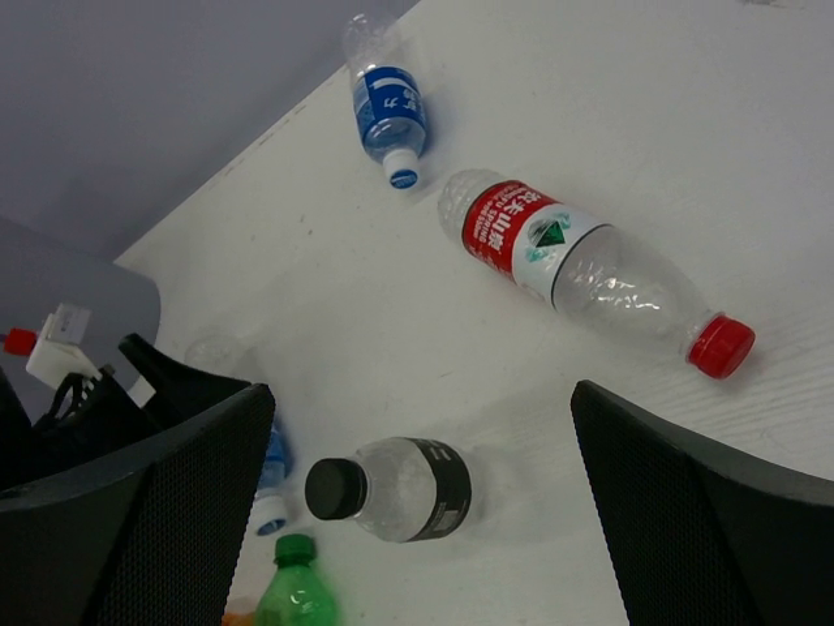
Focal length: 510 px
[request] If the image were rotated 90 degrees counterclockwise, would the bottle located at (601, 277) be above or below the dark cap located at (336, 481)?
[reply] Above
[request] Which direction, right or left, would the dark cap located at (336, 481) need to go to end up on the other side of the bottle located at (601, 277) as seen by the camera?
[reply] Right
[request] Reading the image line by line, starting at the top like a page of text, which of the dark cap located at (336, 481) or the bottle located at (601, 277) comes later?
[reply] The dark cap
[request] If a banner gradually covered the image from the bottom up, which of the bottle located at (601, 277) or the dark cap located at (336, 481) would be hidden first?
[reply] The dark cap
